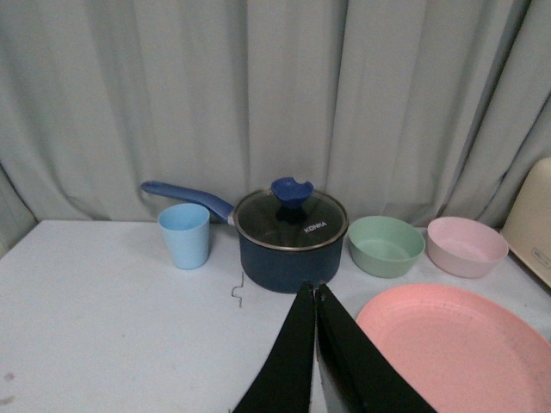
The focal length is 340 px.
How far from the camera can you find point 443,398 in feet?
1.188

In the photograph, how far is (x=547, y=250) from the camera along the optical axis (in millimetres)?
512

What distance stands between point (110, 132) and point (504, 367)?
0.607m

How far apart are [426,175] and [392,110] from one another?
0.494 ft

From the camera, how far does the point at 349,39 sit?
1.417ft

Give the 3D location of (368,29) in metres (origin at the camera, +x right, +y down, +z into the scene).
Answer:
(0.116, -0.227, 0.426)

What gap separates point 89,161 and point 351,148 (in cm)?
41.9

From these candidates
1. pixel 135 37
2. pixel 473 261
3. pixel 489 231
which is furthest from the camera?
pixel 489 231

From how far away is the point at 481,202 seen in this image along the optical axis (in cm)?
59.9

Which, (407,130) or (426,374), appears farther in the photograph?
(407,130)

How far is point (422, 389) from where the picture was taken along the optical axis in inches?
14.62

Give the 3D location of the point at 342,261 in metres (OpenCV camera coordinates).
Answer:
(0.111, 0.082, 0.570)

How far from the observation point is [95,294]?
0.500m

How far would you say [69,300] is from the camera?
491mm

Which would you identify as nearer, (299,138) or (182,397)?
(182,397)

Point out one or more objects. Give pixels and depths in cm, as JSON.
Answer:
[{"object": "pink plate", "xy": [455, 353], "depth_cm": 40.8}]

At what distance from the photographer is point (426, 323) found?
445 mm

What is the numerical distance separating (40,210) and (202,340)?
0.430m
